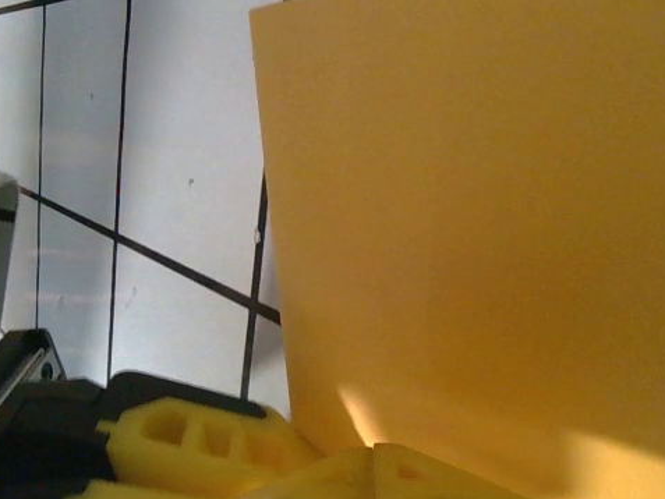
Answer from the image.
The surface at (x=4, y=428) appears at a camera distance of 11.8 centimeters.
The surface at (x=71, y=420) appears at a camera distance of 12.3 centimeters.
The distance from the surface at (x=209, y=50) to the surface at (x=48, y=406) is 11.5 centimeters.
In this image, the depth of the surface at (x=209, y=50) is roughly 18.0 centimeters.
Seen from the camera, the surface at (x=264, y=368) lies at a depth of 16.3 centimeters.
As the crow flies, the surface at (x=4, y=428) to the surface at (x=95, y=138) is 16.0 centimeters.
